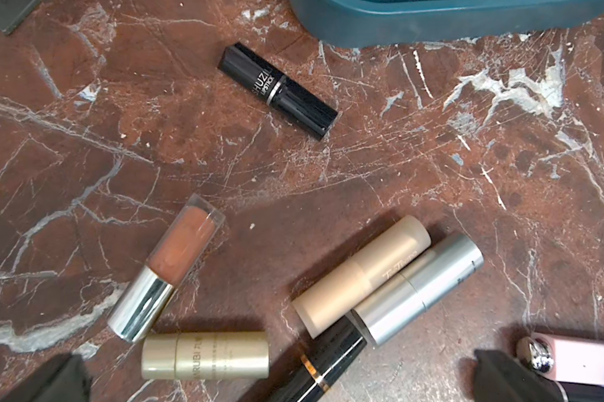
(1) If the lipstick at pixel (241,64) were nudged slightly to the left from the camera's view, would the lipstick and the beige tube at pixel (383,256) end up further apart or closer together? Format: JSON
Solution: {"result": "further apart"}
(2) If the lipstick were nudged slightly to the left in the image, would the gap between it and the beige tube in the photo shrink? Format: JSON
Solution: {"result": "no"}
